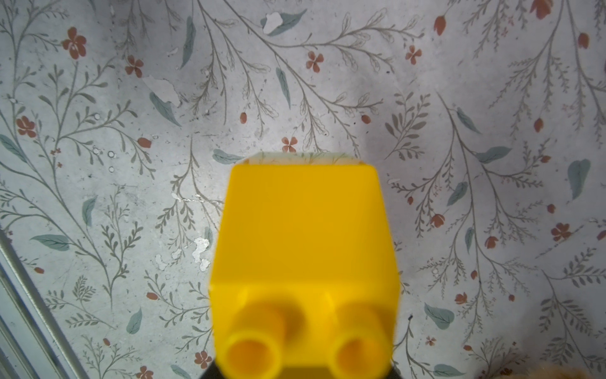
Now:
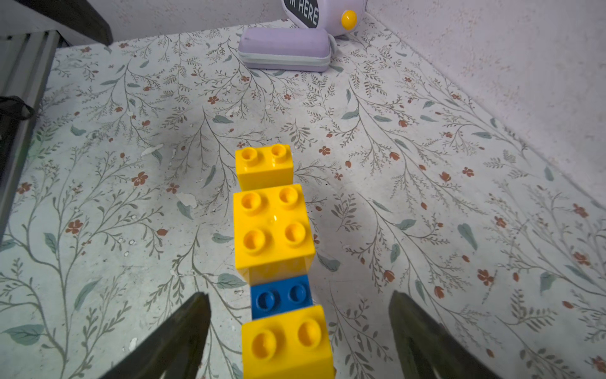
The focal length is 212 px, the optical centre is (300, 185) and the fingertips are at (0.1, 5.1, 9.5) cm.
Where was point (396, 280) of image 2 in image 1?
[445, 226]
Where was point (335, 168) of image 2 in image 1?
[412, 34]
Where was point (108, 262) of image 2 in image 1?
[96, 179]
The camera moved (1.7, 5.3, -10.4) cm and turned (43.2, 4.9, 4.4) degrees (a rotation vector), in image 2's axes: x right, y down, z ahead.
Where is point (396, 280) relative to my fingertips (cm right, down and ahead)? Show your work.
Same point in image 1: (445, 226)
Lens distortion: small
Without the rotation = (445, 226) rotated by (-43.2, -4.9, -4.4) degrees = (507, 440)
Disparity in y = 440 − 280 = 160 px
Pixels from centre = 440 − 185 = 255 px
Depth = (focal length × move down − pixels from centre × move ahead) / disparity = (212 × 5.3 − 255 × (-10.4)) / 160 = (1123.6 − (-2652)) / 160 = 3775.6 / 160 = 23.6 cm
Right of the camera ≈ 10.7 cm
Down from the camera ≈ 9.8 cm
Offset = (right, down, depth) − fingertips = (10.7, 9.8, 23.6) − (0.1, 5.1, 9.5) = (10.6, 4.7, 14.1) cm
Between the fingers? no
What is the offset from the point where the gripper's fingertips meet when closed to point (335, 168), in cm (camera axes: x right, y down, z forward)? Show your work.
Same point in image 1: (412, 34)
Lens distortion: small, but non-square pixels can throw off triangulation
Depth by eye ≈ 30.6 cm
Right of the camera = (x − centre x) × depth / focal length = (335 − 300) × 30.6 / 212 = 5.1 cm
Down from the camera = (y − centre y) × depth / focal length = (168 − 185) × 30.6 / 212 = -2.5 cm
Offset = (right, down, depth) − fingertips = (5.1, -2.5, 30.6) − (0.1, 5.1, 9.5) = (5.0, -7.6, 21.1) cm
Between the fingers? no
